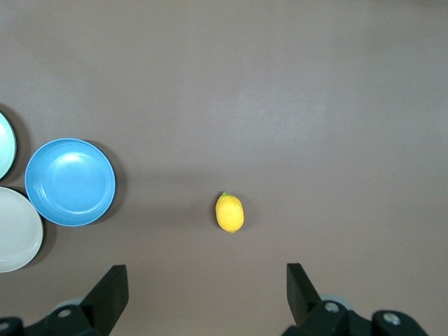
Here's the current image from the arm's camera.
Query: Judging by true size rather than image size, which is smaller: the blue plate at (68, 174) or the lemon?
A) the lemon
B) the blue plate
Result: A) the lemon
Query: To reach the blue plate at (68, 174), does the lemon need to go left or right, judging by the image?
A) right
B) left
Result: B) left
